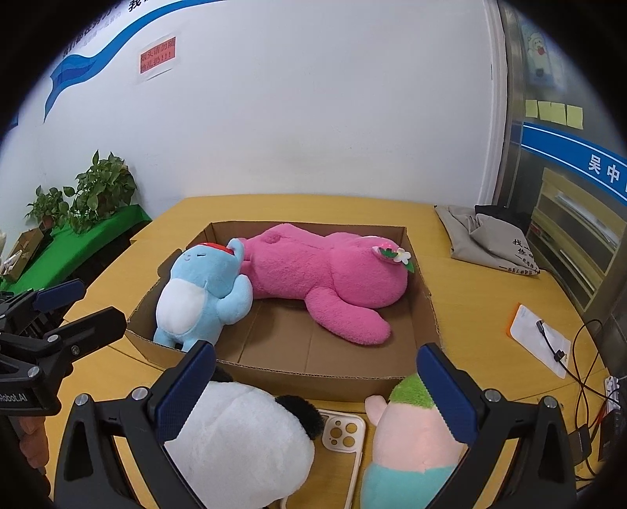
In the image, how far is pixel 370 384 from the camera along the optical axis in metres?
0.237

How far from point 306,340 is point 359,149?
2.339ft

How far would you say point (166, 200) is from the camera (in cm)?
99.6

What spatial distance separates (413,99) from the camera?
63.3 cm

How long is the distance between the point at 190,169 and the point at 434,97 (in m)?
1.025

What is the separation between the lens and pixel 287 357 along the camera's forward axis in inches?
13.21

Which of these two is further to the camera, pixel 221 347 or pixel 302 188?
pixel 302 188

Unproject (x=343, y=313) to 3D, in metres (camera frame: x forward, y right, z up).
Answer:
(0.352, 0.041, -0.062)

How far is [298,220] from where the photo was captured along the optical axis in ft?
2.353

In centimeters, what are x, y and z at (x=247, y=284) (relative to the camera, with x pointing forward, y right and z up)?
(35.4, -10.1, -2.0)

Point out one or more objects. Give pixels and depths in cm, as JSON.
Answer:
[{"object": "cream phone case", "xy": [345, 432], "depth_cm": 24.6}, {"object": "grey cloth bag", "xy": [486, 239], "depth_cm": 52.6}, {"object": "blue bear", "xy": [203, 293], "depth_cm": 31.5}, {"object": "shallow open cardboard box", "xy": [313, 376], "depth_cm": 23.3}, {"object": "large pink plush animal", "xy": [325, 278], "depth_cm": 37.2}, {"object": "yellow worktop", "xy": [470, 282], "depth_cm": 47.2}]

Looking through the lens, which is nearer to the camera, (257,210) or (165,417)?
(165,417)

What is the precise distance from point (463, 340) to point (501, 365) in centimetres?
8.9

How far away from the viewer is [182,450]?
0.133 m

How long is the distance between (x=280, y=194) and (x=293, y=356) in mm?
741

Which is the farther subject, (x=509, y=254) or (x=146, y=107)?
(x=146, y=107)

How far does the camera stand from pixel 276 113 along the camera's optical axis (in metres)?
0.730

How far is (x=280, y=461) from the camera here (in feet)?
0.499
